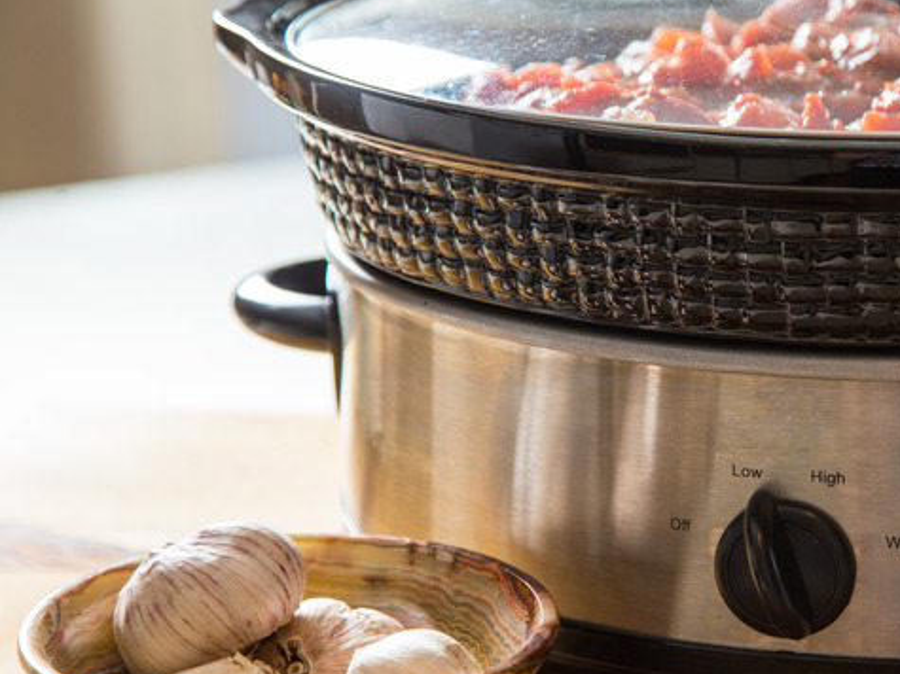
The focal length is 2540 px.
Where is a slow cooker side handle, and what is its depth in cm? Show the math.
Location: (290, 305)
Opposite edges: (237, 286), (338, 324)
Size in the image = sqrt((338 - 237)^2 + (324 - 286)^2) = 108 px
Physical size: about 3.8 cm
Depth = focal length * physical size / size in the image = 2540 * 3.8 / 108 = 89.4 cm
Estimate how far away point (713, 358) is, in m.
0.739
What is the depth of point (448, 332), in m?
0.787
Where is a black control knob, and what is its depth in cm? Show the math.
Location: (785, 567)
Opposite edges: (743, 512), (828, 623)
Size in the image = sqrt((828 - 743)^2 + (623 - 512)^2) = 140 px
Physical size: about 4.1 cm
Depth = focal length * physical size / size in the image = 2540 * 4.1 / 140 = 74.4 cm
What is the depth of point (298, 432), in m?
1.097
